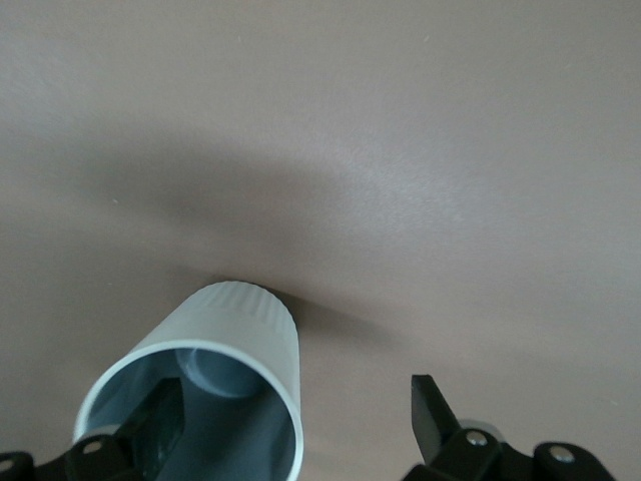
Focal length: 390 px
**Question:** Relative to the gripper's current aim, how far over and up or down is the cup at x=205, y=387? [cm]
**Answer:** left by 5.7 centimetres, then down by 3.1 centimetres

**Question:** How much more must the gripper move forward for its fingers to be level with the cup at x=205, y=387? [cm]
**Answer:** 5.8 centimetres

